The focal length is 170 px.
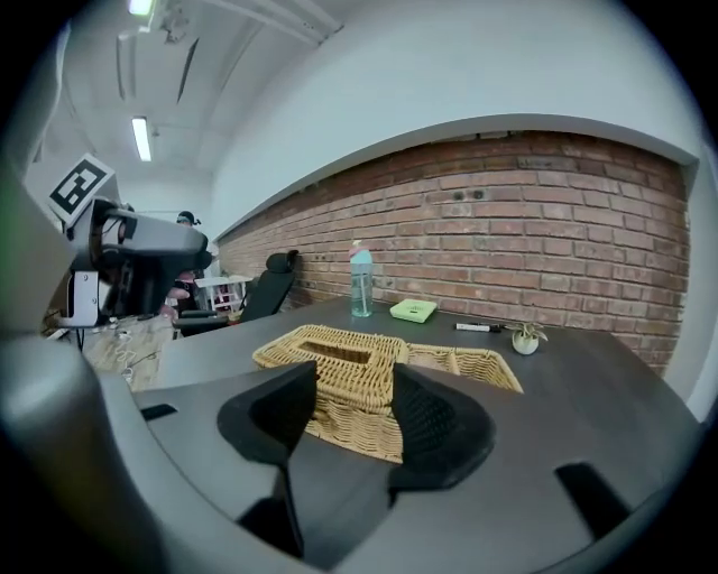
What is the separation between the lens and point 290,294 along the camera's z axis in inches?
51.51

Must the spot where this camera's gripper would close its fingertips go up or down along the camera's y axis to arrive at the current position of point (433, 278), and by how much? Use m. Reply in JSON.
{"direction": "up", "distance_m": 0.071}

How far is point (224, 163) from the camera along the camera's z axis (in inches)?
79.98

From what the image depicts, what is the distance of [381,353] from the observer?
20.3cm

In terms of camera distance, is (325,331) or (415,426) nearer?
(415,426)

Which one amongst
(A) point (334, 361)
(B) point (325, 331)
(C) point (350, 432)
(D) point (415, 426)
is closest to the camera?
(D) point (415, 426)

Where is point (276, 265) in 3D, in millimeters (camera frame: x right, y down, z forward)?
(-558, -124, 1097)

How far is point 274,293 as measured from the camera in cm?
97.9

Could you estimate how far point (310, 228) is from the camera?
3.455ft

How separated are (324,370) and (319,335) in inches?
3.42

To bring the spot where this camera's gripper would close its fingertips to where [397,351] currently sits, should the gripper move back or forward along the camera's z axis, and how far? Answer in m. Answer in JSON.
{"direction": "forward", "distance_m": 0.103}

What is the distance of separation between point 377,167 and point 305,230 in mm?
613

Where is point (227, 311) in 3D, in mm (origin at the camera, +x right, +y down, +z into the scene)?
(-1513, 325, 1670)

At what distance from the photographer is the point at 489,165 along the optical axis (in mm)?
440

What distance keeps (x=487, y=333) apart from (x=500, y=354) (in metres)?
0.12

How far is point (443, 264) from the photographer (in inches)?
23.98

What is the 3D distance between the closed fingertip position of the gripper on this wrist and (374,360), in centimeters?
9.7

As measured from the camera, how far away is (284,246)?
1278 mm

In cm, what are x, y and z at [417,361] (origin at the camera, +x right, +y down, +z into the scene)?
(7.6, 9.9, 19.6)

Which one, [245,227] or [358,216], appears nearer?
[358,216]

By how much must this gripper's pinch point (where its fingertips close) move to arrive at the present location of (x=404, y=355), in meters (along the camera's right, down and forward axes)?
(0.066, 0.039, 0.094)

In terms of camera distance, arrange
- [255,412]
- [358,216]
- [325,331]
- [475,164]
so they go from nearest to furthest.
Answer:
[255,412]
[325,331]
[475,164]
[358,216]

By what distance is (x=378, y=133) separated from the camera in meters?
0.54

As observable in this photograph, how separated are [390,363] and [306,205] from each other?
1124mm

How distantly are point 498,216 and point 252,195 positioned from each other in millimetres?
1760

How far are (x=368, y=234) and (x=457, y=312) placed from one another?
20.51 inches

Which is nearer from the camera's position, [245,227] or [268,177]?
[268,177]
